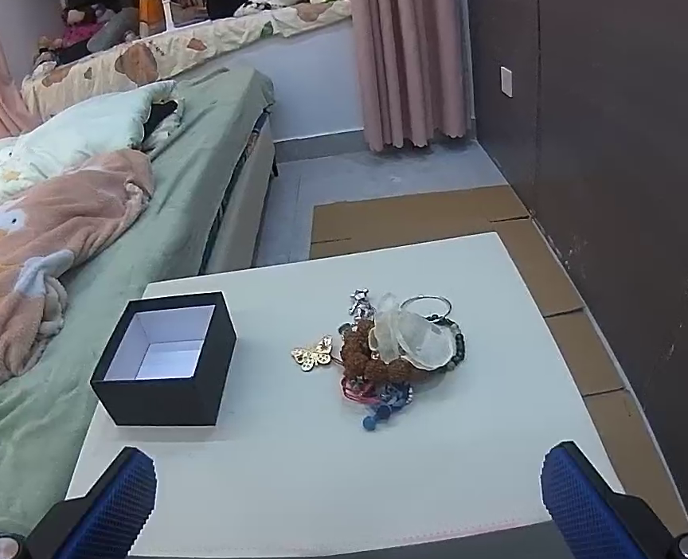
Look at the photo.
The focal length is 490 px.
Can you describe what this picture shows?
A white table in a bedroom holds an open black box and a small pile of jewellery and trinkets, with two blue gripper fingers in the foreground and a bed with green bedding behind.
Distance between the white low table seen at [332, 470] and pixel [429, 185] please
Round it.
As the crow flies, the white low table seen at [332, 470] to pixel [429, 185] is 5 feet.
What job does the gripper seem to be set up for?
Probably putting jewellery into a box
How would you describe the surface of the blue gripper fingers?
Finely textured or ridged
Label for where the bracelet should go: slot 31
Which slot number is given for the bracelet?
Slot 31
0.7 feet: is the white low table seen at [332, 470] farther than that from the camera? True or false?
True
